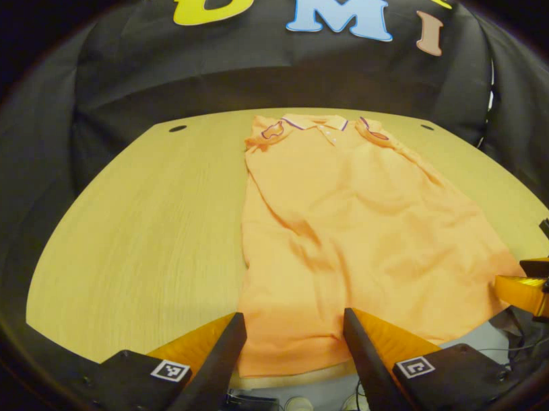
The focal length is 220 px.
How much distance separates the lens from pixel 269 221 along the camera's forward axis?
10.03 inches

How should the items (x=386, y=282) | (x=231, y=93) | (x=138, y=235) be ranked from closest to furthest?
(x=386, y=282)
(x=138, y=235)
(x=231, y=93)

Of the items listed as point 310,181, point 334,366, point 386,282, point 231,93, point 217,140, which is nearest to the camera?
point 334,366

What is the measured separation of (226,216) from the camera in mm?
267

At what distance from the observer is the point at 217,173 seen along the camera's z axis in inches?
13.77

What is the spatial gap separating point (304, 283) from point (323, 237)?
0.06 m

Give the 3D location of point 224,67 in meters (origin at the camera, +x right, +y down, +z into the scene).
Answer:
(-0.177, -0.526, 0.567)

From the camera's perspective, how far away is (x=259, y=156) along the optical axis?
382 millimetres

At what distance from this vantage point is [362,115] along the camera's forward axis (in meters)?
0.66

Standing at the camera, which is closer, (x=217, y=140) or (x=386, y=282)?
(x=386, y=282)

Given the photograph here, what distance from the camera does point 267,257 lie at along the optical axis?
21.2cm

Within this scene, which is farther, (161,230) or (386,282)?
(161,230)

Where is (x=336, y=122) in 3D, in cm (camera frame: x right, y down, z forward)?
(16.0, -25.8, 52.3)

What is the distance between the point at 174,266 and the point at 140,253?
58 millimetres

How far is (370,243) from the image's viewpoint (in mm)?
213

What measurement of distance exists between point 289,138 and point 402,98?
0.62 metres

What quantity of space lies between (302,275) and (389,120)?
2.389 ft

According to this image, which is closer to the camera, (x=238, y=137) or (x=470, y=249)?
(x=470, y=249)

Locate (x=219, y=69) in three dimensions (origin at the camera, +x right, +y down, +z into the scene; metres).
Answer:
(-0.195, -0.520, 0.570)

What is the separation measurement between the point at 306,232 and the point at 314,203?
0.06 meters

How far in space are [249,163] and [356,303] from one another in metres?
0.29

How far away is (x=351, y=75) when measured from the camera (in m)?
0.60

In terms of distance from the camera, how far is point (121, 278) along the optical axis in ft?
0.62
